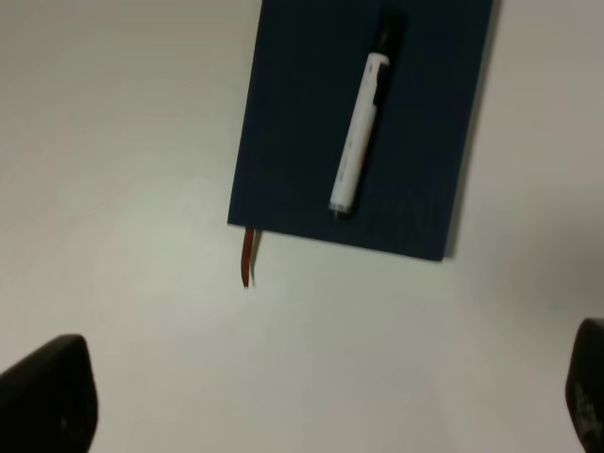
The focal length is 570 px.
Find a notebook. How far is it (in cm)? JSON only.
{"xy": [297, 142], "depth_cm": 39.1}
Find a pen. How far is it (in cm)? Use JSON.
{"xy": [359, 137], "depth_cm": 36.9}
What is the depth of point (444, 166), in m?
0.376
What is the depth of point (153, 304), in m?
0.428
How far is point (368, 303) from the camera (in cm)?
40.4
